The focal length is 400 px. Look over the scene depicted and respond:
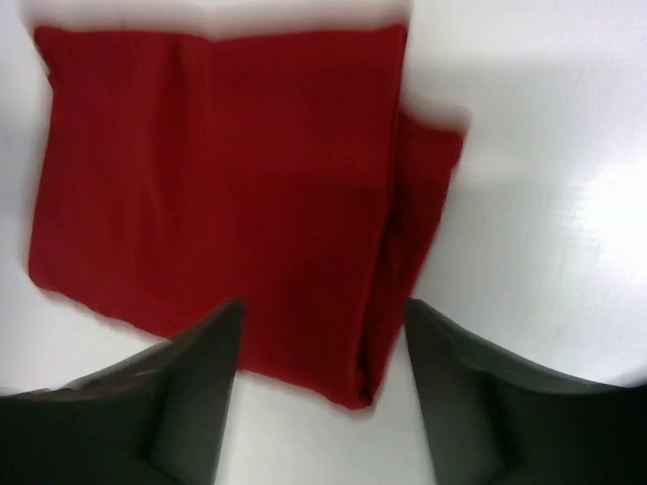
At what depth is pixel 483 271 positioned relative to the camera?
0.203 metres

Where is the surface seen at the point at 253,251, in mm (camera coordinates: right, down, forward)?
(-46, 4, 241)

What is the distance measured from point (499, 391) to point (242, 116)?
214mm

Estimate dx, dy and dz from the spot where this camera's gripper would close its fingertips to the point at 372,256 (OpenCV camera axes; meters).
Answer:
(0.025, -0.017, 0.061)

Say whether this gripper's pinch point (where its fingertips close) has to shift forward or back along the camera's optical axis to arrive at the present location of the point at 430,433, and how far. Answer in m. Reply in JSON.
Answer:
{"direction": "back", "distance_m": 0.032}

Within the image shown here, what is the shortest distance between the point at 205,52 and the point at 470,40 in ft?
0.513

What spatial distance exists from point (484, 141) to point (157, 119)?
0.690 feet

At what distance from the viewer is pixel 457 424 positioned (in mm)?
91

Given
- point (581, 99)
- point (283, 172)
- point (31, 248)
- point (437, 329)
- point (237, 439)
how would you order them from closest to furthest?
point (437, 329) < point (581, 99) < point (283, 172) < point (237, 439) < point (31, 248)

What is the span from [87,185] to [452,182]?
274mm

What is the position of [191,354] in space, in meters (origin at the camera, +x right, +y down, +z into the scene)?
(-0.032, 0.026, 0.092)

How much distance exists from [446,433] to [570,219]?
13.2 cm

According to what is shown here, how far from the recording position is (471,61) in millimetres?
189

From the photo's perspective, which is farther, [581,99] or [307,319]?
[307,319]

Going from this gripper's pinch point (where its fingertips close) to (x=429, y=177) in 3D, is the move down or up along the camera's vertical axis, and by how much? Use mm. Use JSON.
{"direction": "up", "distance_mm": 57}

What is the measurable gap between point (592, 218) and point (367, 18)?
149 millimetres

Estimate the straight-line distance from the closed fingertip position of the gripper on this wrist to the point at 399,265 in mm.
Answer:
73

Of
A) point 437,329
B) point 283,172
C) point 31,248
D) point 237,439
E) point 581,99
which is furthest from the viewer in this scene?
point 31,248

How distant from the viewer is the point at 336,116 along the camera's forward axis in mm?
212

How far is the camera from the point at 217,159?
9.69 inches

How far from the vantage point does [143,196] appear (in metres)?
0.278

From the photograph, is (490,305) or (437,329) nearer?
(437,329)

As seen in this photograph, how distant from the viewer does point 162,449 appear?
2.98 inches

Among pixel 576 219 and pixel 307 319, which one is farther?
pixel 307 319

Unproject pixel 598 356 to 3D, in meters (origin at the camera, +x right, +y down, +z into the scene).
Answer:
(0.129, 0.054, 0.186)

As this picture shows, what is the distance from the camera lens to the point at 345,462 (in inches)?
9.83

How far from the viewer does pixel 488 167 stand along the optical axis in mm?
194
